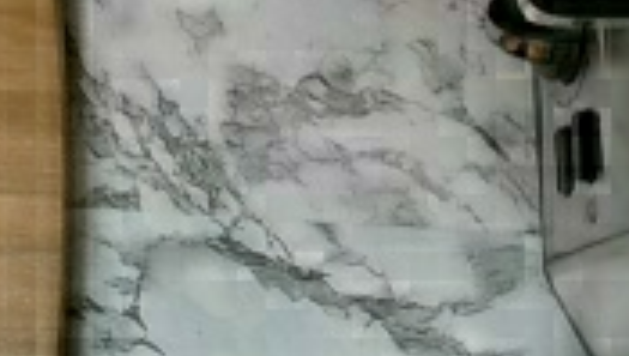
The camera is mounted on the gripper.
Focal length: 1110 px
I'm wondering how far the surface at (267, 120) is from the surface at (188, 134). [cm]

I'd say 2.1 cm.

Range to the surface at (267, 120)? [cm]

Estimated at 29.3 cm.

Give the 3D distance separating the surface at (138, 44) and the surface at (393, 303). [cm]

Straight line: 9.5 cm.

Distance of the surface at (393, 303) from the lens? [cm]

28.6 cm.

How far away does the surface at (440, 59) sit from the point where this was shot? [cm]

It's roughly 30.0 cm from the lens.

